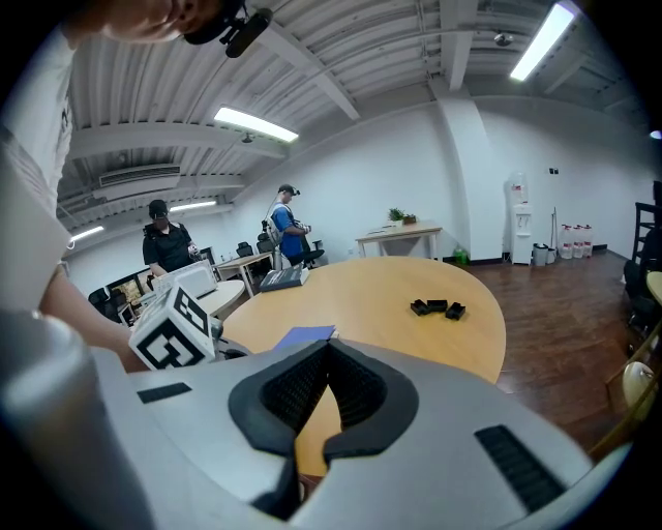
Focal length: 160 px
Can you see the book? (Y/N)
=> Y
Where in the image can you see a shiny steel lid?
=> I can't find the shiny steel lid in this picture.
